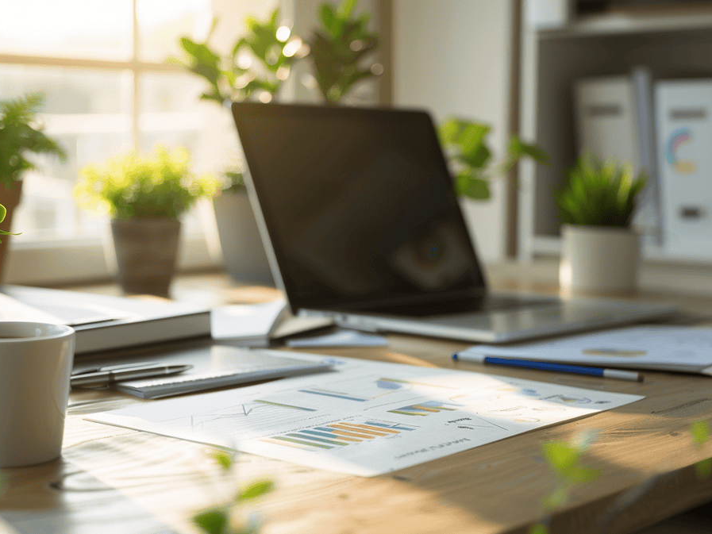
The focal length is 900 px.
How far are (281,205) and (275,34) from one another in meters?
0.54

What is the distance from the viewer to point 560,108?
200cm

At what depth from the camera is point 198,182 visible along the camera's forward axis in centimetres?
147

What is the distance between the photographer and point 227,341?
3.16 ft

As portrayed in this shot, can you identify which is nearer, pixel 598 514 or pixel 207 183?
pixel 598 514

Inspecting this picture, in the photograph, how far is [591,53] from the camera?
6.78 ft

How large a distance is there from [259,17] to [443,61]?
0.44 m

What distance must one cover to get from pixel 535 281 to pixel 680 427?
3.41 ft

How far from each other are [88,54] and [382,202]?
721 millimetres

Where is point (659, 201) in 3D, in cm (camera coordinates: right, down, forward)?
(64, -14, 193)

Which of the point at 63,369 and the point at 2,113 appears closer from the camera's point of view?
the point at 63,369

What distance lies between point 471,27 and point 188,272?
0.85 meters

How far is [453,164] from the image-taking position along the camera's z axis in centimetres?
170

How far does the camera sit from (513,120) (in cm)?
199

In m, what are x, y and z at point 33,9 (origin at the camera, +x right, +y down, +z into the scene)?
(-0.58, -0.47, 1.60)

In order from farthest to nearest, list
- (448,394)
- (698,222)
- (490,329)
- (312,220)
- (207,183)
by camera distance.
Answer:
(698,222) > (207,183) > (312,220) > (490,329) > (448,394)

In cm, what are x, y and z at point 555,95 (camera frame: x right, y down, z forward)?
(43, -37, 199)

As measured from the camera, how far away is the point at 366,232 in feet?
4.03

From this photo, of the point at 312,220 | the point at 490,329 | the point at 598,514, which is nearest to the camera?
the point at 598,514

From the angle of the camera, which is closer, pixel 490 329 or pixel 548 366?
pixel 548 366

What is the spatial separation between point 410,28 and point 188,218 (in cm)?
71

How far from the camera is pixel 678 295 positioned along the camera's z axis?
1508mm

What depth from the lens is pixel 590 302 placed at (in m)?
1.24
